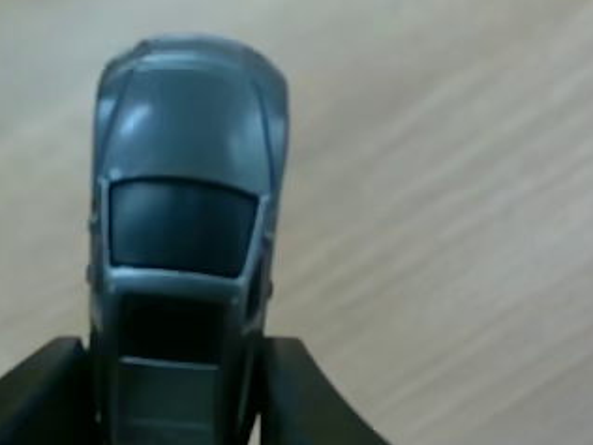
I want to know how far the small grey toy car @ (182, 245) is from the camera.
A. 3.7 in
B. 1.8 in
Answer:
A.
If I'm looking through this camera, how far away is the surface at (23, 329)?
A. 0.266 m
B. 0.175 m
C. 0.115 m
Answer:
B.
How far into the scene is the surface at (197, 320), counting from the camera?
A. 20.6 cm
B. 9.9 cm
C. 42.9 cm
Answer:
B.
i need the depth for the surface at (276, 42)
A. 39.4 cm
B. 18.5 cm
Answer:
B.
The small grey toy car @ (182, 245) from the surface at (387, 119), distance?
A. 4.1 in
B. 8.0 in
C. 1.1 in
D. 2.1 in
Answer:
A.
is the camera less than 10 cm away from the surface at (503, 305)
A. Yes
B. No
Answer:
B.
